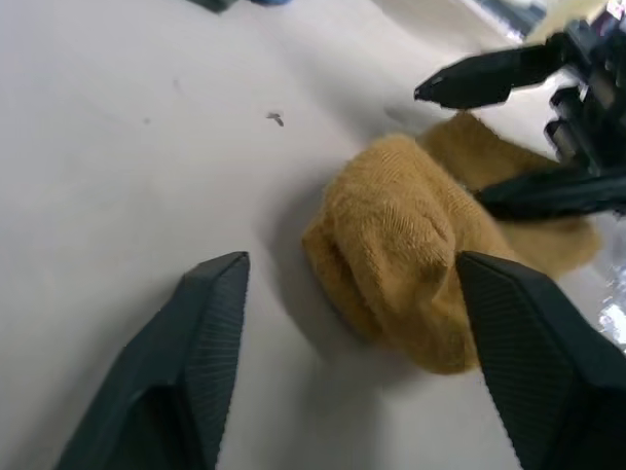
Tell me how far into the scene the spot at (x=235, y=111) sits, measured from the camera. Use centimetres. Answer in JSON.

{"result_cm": 14.3}

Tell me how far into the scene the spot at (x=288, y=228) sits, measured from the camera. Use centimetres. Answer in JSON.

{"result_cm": 11.8}

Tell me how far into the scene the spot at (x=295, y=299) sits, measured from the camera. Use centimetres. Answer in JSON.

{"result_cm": 10.4}

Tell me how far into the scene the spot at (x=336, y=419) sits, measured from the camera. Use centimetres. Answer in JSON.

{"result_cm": 9.0}

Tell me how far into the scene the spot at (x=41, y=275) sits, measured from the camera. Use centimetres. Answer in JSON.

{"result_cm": 8.0}

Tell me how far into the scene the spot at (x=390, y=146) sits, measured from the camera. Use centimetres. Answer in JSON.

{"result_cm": 13.6}

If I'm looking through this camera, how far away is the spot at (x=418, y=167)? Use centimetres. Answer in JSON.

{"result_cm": 13.5}

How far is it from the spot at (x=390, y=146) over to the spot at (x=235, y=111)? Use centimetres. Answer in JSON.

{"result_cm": 5.5}

